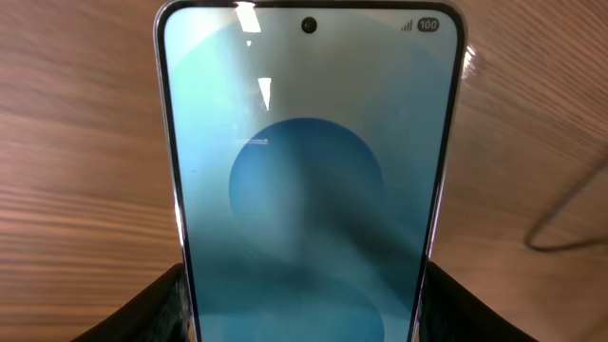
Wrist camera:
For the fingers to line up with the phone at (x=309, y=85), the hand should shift 0.2 cm right.
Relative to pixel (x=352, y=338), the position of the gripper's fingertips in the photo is higher.
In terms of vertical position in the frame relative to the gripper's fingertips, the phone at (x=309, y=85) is further up.
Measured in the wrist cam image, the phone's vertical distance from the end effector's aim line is 5.8 cm up.
